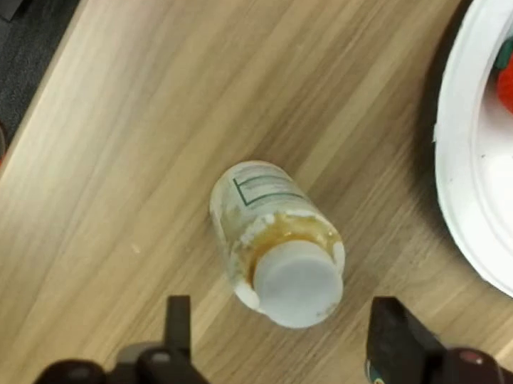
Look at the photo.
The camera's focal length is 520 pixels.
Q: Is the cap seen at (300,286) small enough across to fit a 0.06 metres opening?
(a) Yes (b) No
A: a
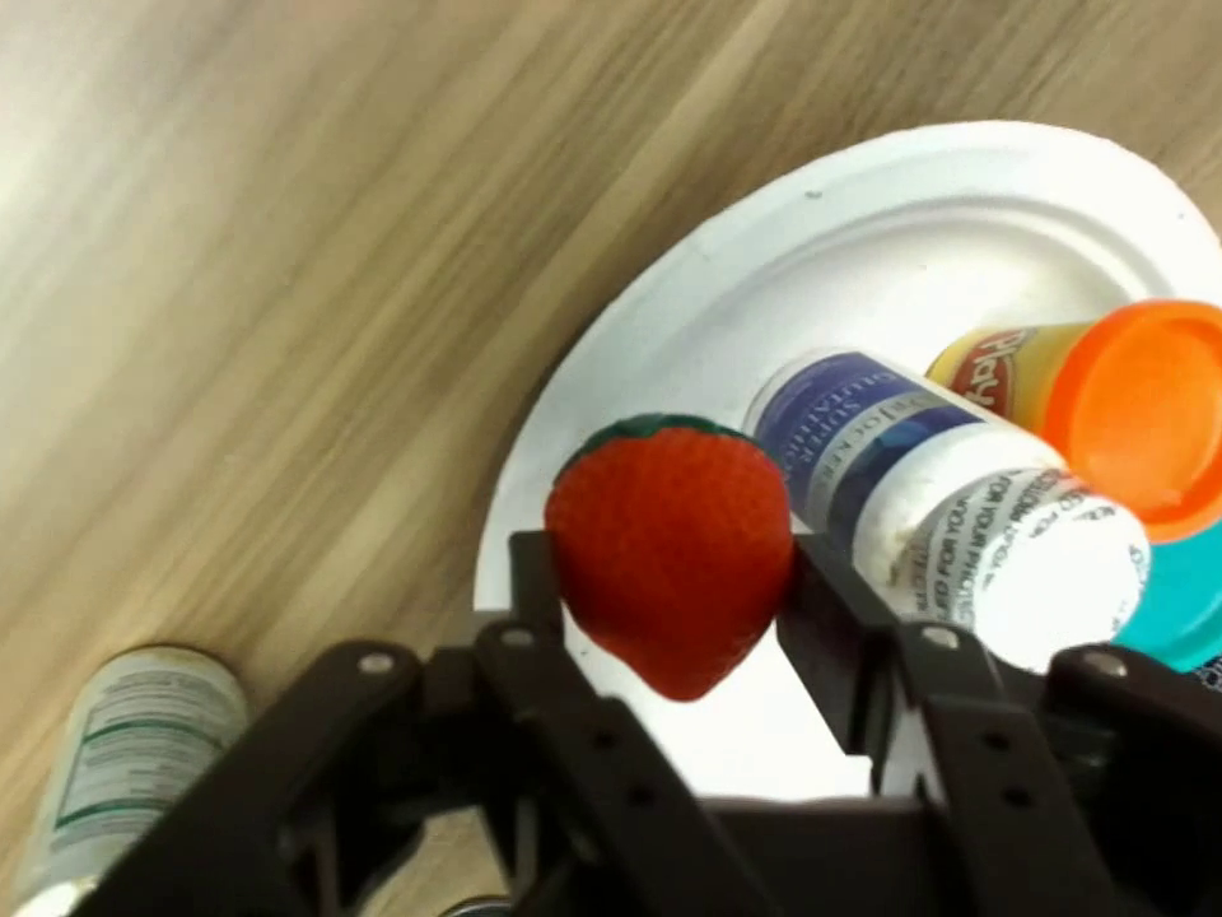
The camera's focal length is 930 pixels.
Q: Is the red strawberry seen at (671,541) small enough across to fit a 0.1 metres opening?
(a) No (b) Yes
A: b
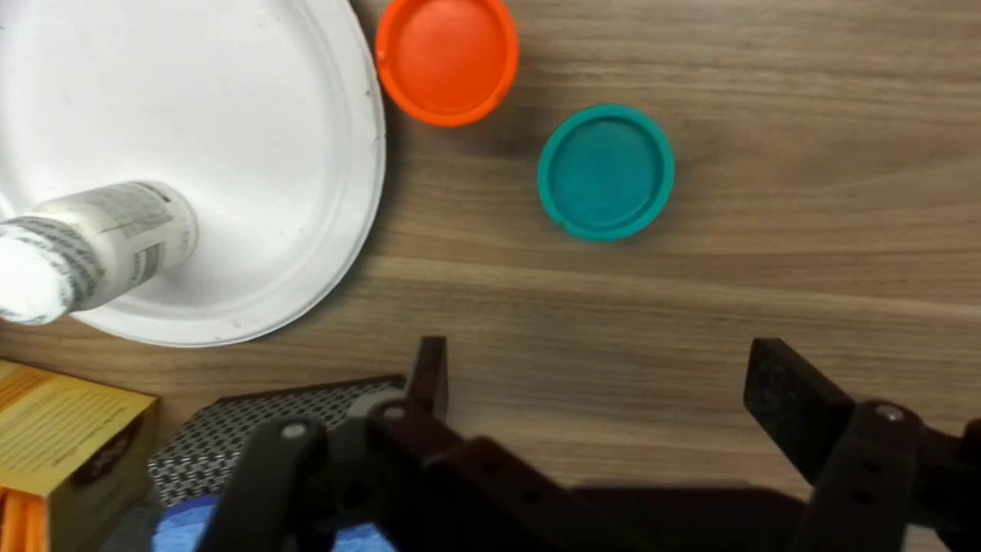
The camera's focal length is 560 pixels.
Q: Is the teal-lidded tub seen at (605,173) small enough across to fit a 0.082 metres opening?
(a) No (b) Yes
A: b
